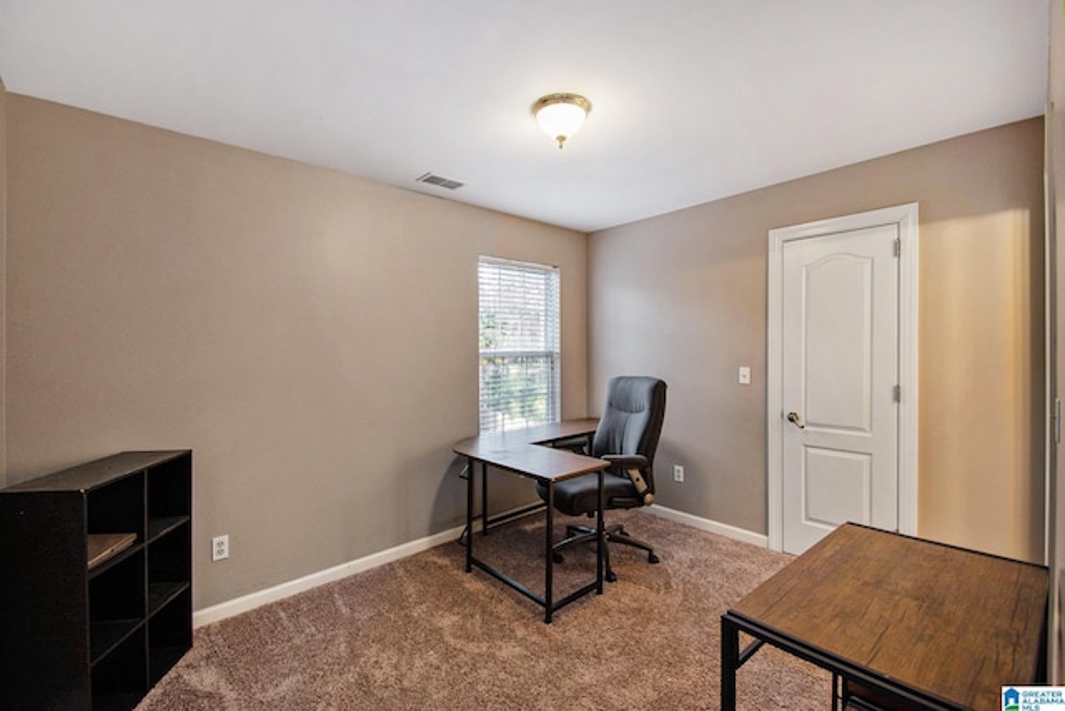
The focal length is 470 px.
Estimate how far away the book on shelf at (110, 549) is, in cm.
176.2
